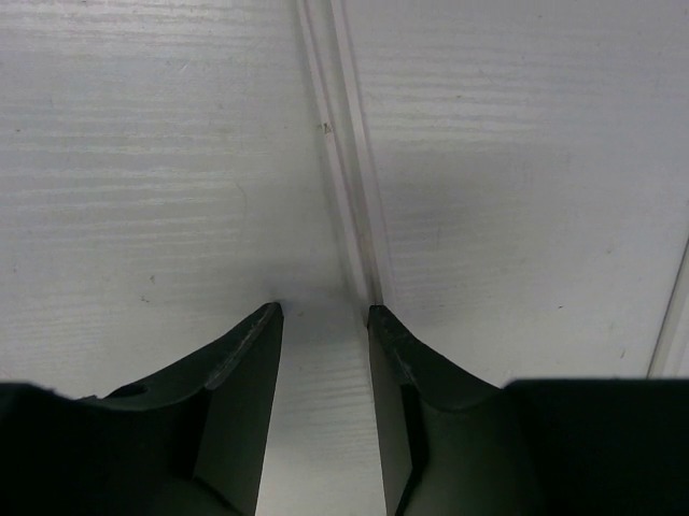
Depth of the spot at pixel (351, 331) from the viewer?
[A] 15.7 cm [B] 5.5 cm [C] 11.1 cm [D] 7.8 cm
A
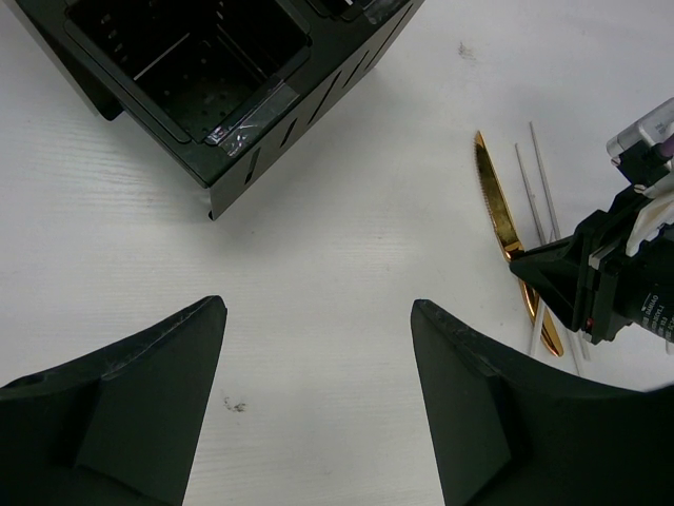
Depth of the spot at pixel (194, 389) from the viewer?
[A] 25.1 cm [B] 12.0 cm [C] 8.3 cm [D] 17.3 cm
B
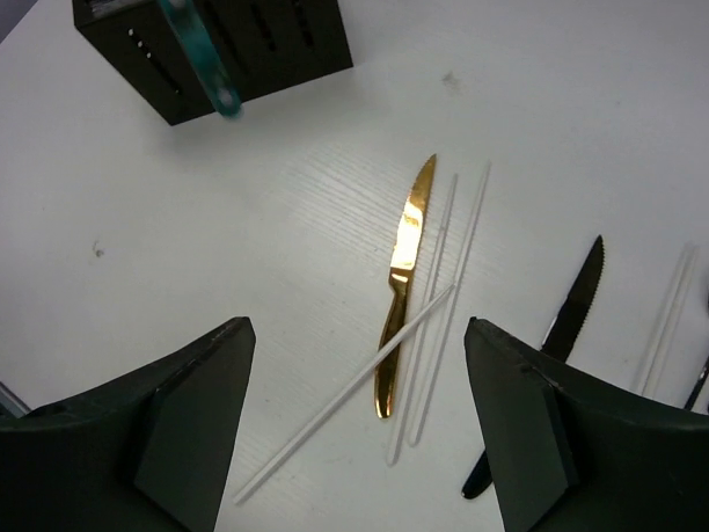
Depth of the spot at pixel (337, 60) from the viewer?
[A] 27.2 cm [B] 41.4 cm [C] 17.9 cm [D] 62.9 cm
B
